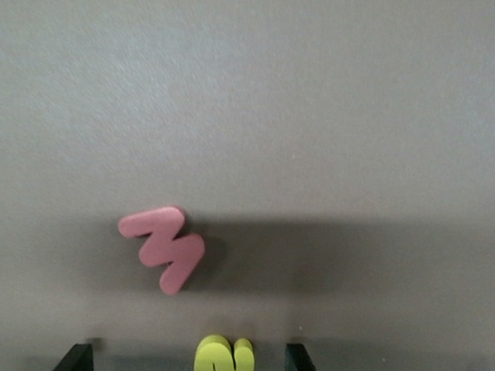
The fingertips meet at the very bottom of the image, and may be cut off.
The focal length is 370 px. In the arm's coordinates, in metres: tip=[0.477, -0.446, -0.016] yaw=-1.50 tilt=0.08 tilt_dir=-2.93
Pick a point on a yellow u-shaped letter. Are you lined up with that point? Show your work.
Yellow u-shaped letter: pixel (214, 362)
Spot straight below the gripper: (189, 354)
Gap right in the picture ≈ 0.011 m
Gap up in the picture ≈ 0.005 m (measured in the arm's xy plane; from this camera angle, the point appears below the landing spot)
Picture right, in the arm's axes = (cos(yaw), sin(yaw)) = (cos(-1.50), sin(-1.50)) = (0.071, -0.997)
Picture up, in the arm's axes = (-sin(yaw), cos(yaw)) = (0.997, 0.071)
Move = gap right × picture right + gap up × picture up = 0.011 × (0.071, -0.997) + 0.005 × (0.997, 0.071) = (0.006, -0.011) m
Target = tip + move = (0.477, -0.446) + (0.006, -0.011) = (0.483, -0.457) m
Distance to move = √(0.006² + (-0.011)²) = 0.013 m
Lined up (within 0.02 m)? 0.013 < 0.02, so yes
